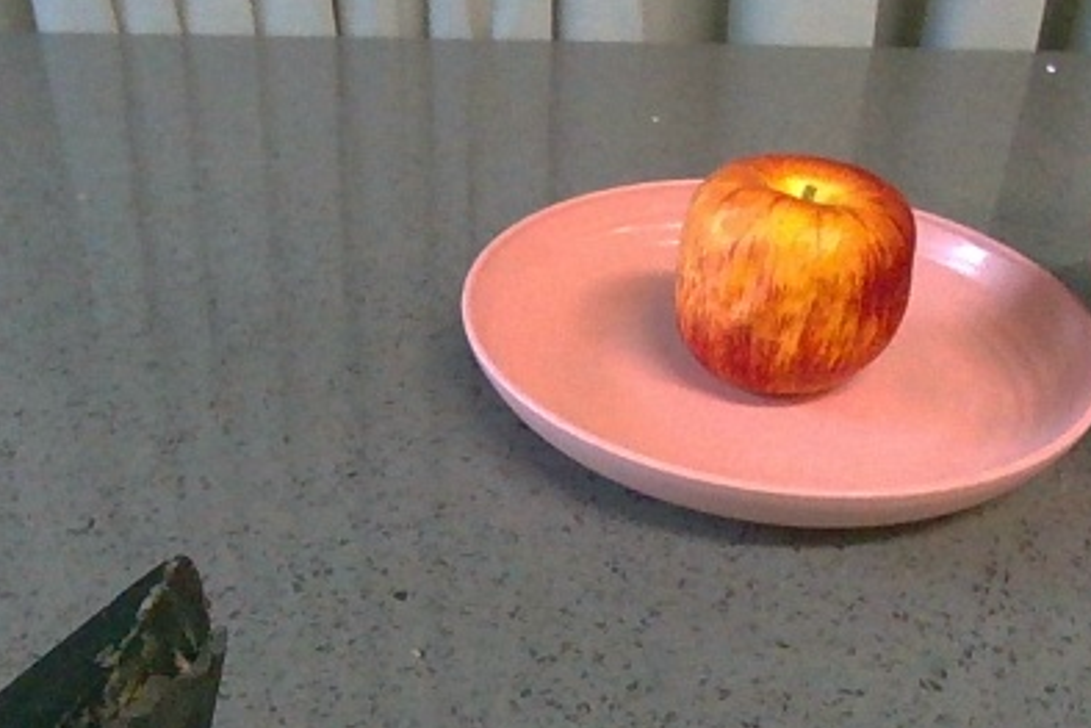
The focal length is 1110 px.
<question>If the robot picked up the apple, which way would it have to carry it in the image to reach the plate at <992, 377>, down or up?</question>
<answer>down</answer>
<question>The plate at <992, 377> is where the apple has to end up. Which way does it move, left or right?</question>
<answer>right</answer>
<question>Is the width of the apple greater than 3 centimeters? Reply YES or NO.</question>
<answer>YES</answer>
